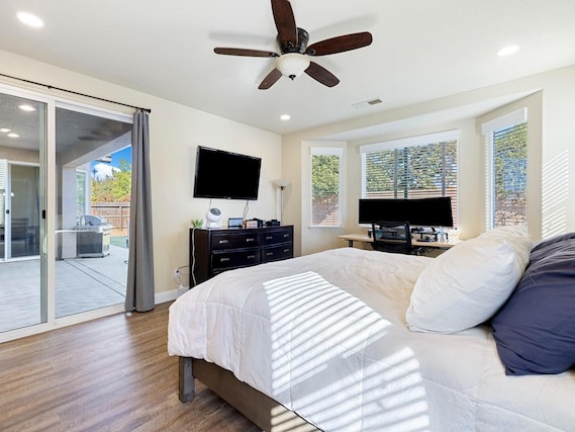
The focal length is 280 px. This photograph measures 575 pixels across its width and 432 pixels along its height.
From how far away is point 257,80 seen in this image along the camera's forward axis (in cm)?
304

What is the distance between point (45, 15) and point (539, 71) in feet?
14.4

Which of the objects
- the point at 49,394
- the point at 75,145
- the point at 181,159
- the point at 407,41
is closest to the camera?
the point at 49,394

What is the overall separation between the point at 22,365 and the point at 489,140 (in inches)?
212

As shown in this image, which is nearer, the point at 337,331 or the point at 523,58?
the point at 337,331

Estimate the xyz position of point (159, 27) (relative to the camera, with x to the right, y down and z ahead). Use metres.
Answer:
(-1.00, -1.46, 2.17)

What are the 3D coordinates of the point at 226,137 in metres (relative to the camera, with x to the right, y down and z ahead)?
(-0.94, -1.22, 4.34)

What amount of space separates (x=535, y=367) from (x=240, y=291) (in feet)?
3.77

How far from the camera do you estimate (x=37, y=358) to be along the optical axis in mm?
2202

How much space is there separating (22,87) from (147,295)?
238cm

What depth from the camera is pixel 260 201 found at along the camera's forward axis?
490 centimetres

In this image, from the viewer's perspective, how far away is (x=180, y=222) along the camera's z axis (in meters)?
3.81

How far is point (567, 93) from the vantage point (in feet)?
9.28

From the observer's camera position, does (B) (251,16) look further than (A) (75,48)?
No

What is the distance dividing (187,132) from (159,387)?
3.08 metres

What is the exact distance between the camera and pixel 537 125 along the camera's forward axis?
3008 millimetres

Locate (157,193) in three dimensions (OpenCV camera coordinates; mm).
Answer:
(-1663, -283, 3552)

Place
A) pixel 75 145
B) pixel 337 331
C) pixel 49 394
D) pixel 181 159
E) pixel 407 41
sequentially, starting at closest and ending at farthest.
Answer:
pixel 337 331
pixel 49 394
pixel 407 41
pixel 75 145
pixel 181 159

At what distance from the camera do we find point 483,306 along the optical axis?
0.99 m

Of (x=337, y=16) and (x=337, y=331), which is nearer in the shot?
(x=337, y=331)

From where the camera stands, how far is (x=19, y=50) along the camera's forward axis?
2.47 metres

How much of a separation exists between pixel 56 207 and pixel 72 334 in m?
1.27

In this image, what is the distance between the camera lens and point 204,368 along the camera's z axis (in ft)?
5.39
